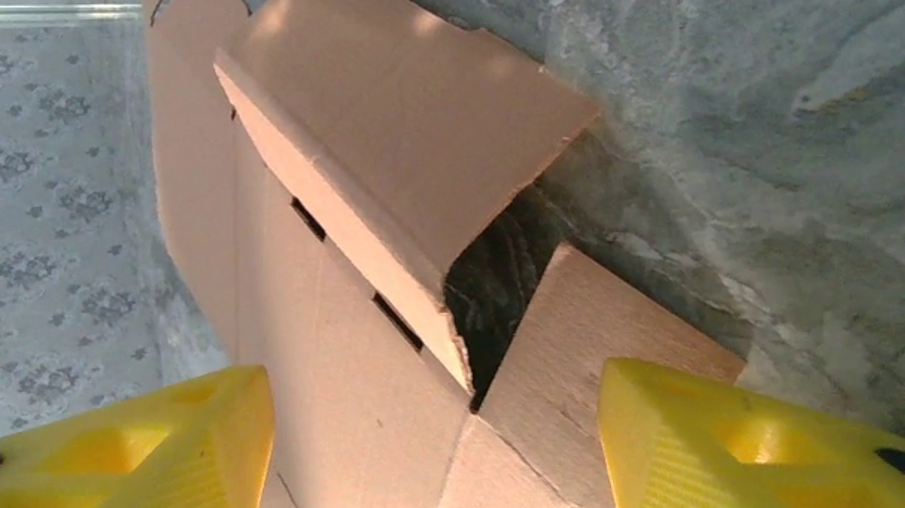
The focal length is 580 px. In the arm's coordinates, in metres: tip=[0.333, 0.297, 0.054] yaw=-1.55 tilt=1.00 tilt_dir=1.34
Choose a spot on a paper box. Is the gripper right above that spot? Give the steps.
Paper box: pixel (190, 198)
Where the gripper would land: (552, 342)
Offset right in the picture ≈ -0.233 m
Offset up in the picture ≈ -0.022 m (measured parallel to the ground, though from here the point appears above the landing spot)
Picture right, in the arm's axes = (cos(yaw), sin(yaw)) = (cos(-1.55), sin(-1.55)) = (0.021, -1.000)
Picture up, in the arm's axes = (-sin(yaw), cos(yaw)) = (1.000, 0.021)
Move = offset right × picture right + offset up × picture up = -0.233 × (0.021, -1.000) + (-0.022) × (1.000, 0.021) = (-0.027, 0.233) m
Goal = tip + move = (0.333, 0.297) + (-0.027, 0.233) = (0.306, 0.530) m
Distance to move = √((-0.027)² + 0.233²) = 0.235 m
Lined up (within 0.02 m)? 0.235 ≥ 0.02, so no
